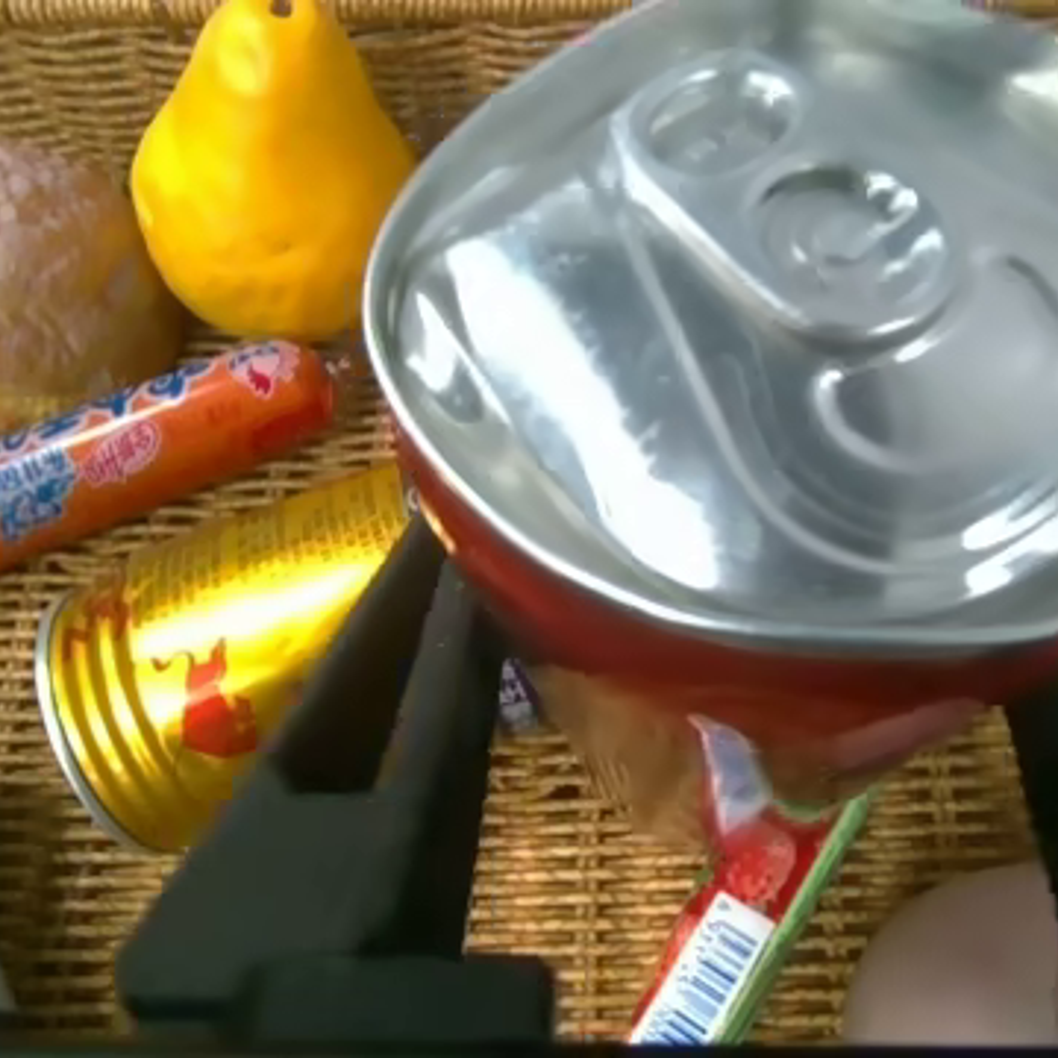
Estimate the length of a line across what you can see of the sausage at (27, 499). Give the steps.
Actual span ≈ 2.9 cm
Opposite edges: (3, 437), (45, 546)
Span in the image = sqrt((45 - 3)^2 + (546 - 437)^2) = 117 px
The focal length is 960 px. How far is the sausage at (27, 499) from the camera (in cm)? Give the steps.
Depth = focal length * actual span / span in the image = 960 * 2.9 / 117 = 23.8 cm
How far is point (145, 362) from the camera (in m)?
0.262
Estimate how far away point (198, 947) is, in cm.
7.4
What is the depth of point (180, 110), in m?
0.227
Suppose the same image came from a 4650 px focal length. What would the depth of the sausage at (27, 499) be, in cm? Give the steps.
Depth = focal length * actual span / span in the image = 4650 * 2.9 / 117 = 115.3 cm
